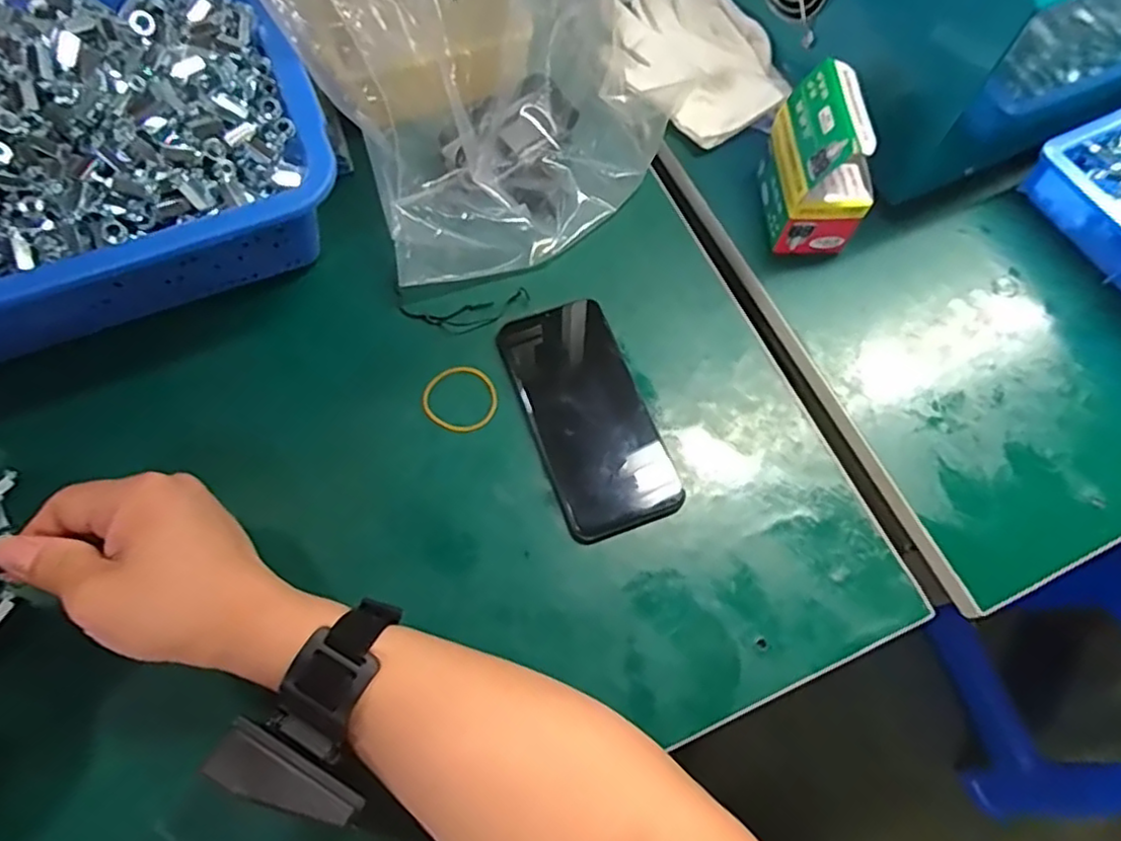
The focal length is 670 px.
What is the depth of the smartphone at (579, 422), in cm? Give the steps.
Edges: (547, 310), (635, 528)
Real size across the line of sight ~ 15.0 cm
Size in pixels = sqrt((635 - 547)**2 + (528 - 310)**2) = 235 px
Distance = focal length * real size / size in pixels = 670 * 15.0 / 235 = 42.8 cm
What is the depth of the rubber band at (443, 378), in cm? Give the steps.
Edges: (420, 399), (498, 399)
Real size across the line of sight ~ 5.0 cm
Size in pixels = 498 - 420 = 78 px
Distance = focal length * real size / size in pixels = 670 * 5.0 / 78 = 42.9 cm
